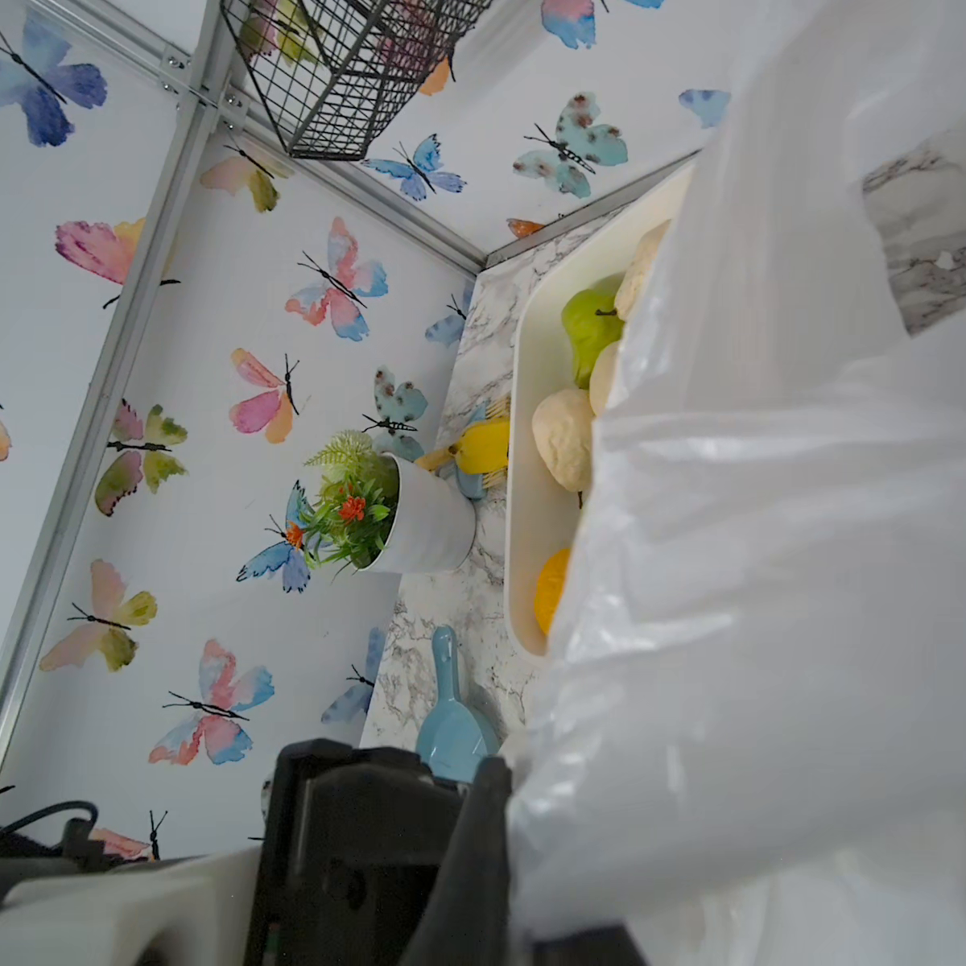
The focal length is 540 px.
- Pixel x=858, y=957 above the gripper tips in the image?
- No.
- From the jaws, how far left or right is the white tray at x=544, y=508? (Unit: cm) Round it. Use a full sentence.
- With respect to the gripper tips, the lateral displacement of the white tray at x=544, y=508 is 3 cm to the right.
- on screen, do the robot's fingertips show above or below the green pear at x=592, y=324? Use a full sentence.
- In the 2D image, the robot's fingertips are below the green pear at x=592, y=324.
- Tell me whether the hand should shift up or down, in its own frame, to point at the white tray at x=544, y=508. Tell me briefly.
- You'd move down.
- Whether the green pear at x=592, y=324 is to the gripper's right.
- Yes.
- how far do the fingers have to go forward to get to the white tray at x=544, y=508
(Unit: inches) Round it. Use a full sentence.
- The white tray at x=544, y=508 lies ahead of the gripper tips, along the gripper axis, by 15 in.
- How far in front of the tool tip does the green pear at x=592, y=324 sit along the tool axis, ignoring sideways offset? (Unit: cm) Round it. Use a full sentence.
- The forward offset of the green pear at x=592, y=324 from the gripper's fingertips along the gripper's pointing direction is 43 cm.
